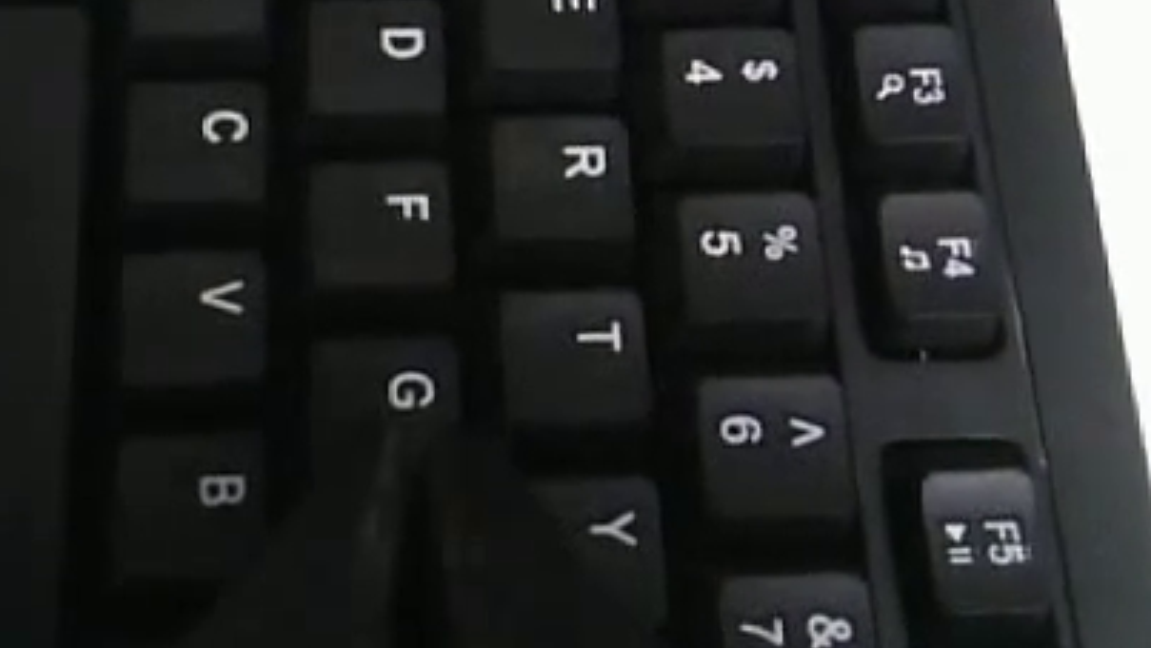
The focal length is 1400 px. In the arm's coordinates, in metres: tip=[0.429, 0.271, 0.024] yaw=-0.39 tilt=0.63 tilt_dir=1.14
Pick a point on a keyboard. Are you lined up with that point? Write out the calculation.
Keyboard: at (406, 7)
Going straight down, the gripper lands at: (402, 603)
Gap right in the image ≈ 0.000 m
Gap up in the image ≈ 0.063 m
Image right, in the arm's axes = (cos(yaw), sin(yaw)) = (cos(-0.39), sin(-0.39)) = (0.925, -0.380)
Image up, in the arm's axes = (-sin(yaw), cos(yaw)) = (0.380, 0.925)
Move = gap right × image right + gap up × image up = 0.000 × (0.925, -0.380) + 0.063 × (0.380, 0.925) = (0.024, 0.058) m
Target = tip + move = (0.429, 0.271) + (0.024, 0.058) = (0.453, 0.329) m
Length of the move = √(0.024² + 0.058²) = 0.063 m
Lined up (within 0.02 m)? 0.063 ≥ 0.02, so no
